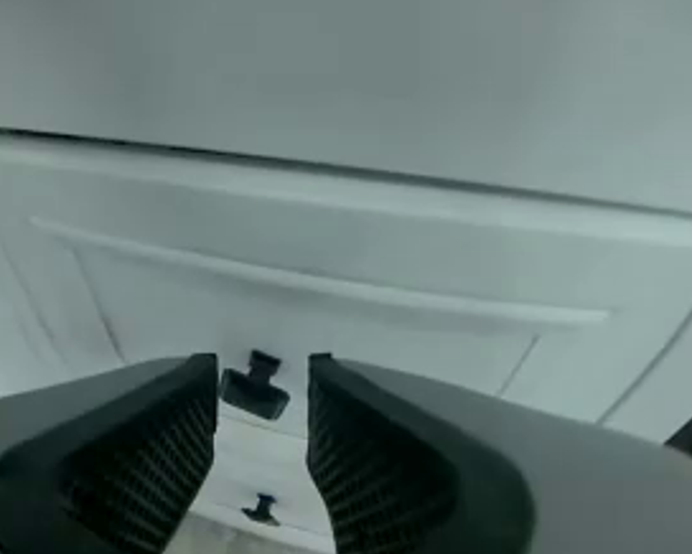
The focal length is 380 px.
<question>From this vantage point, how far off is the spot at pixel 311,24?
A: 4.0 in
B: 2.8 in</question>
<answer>B</answer>
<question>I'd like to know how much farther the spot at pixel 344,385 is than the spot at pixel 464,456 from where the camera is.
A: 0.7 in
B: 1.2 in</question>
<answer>B</answer>
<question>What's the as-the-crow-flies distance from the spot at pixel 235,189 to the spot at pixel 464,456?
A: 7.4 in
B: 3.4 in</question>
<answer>B</answer>
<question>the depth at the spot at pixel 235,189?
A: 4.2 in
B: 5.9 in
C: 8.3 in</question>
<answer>A</answer>
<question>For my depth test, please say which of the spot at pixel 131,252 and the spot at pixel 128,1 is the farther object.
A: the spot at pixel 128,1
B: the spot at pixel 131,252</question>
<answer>B</answer>
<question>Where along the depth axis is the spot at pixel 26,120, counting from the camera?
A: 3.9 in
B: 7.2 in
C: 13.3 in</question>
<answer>A</answer>
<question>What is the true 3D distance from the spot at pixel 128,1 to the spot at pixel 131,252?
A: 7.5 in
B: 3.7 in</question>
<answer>B</answer>
